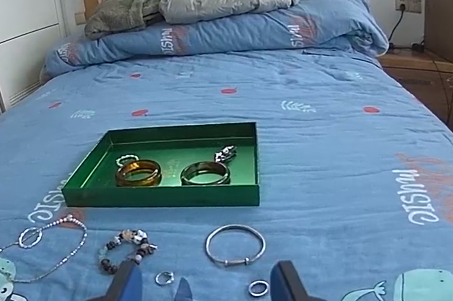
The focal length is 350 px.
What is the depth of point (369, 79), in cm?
98.2
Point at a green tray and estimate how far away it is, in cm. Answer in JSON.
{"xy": [178, 146], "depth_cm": 65.1}
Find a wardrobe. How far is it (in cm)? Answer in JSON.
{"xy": [10, 12], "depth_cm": 145.7}
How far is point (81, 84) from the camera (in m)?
1.222
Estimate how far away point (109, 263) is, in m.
0.396
